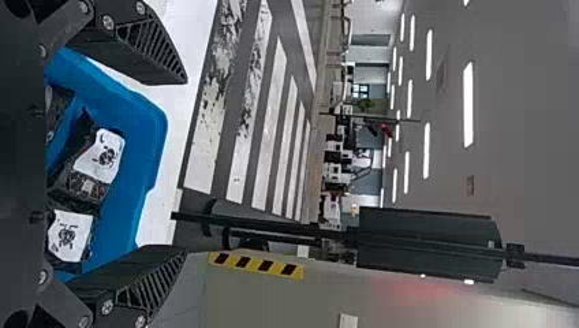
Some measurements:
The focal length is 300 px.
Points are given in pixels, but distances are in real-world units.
- Pixel (118, 254) to pixel (292, 213), how far?
- ~545 centimeters.
- Tell me the distance from the viewpoint to pixel (419, 249).
- ~151 centimeters.
- depth from camera for pixel (118, 254)
- ~41 centimeters.
- depth of pixel (381, 71)
- ~994 centimeters.
- Where along the depth axis is pixel (206, 103), counting from the camera?
- ~223 centimeters.
- Is pixel (292, 213) more remote from the camera than pixel (262, 280)?
- Yes.
- How far is pixel (501, 167) from where the picture was taken?
- ~328 centimeters.
